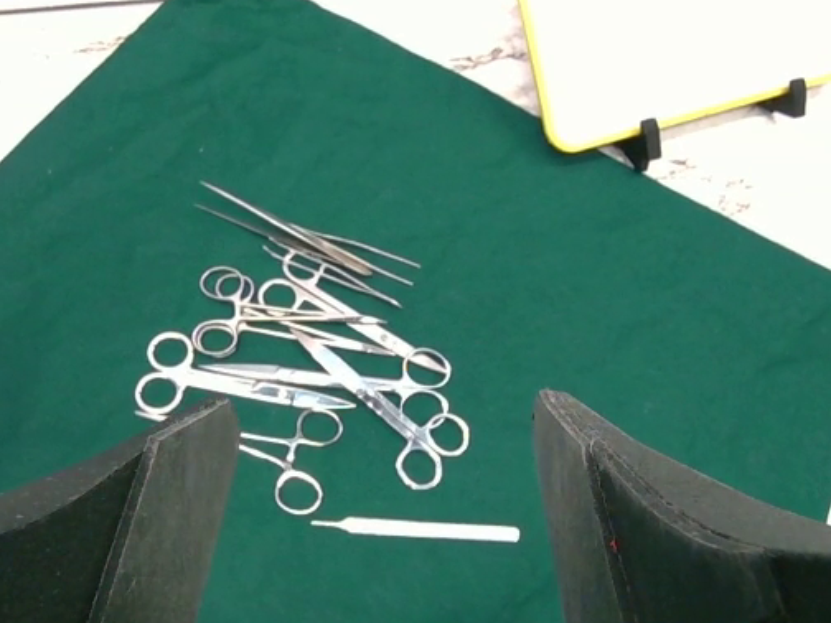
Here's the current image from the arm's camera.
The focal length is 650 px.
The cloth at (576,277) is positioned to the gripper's right.
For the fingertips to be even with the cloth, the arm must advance 24 cm.
